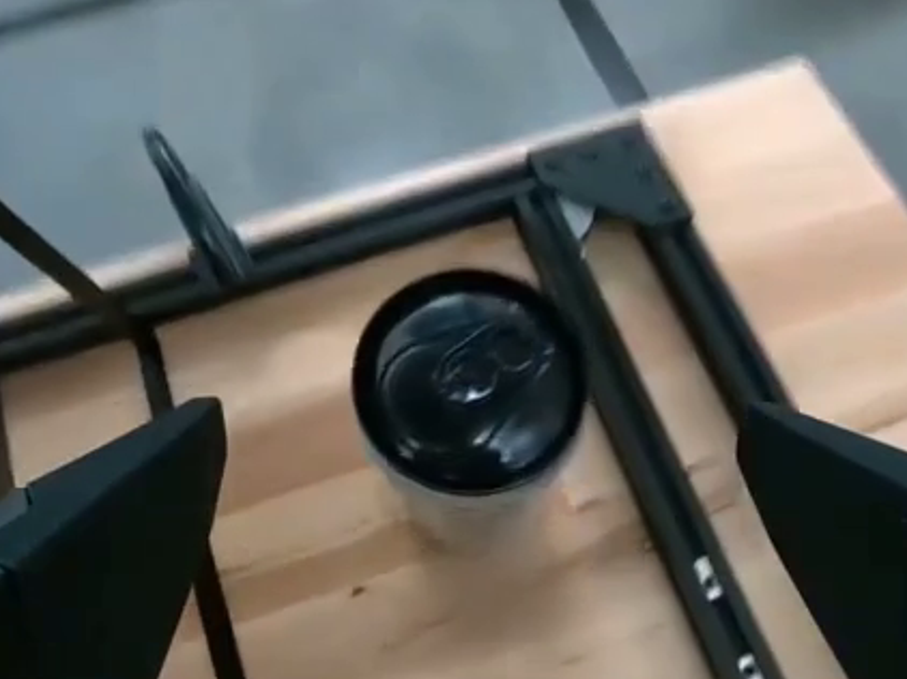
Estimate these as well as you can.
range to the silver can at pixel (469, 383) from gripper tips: 54 millimetres
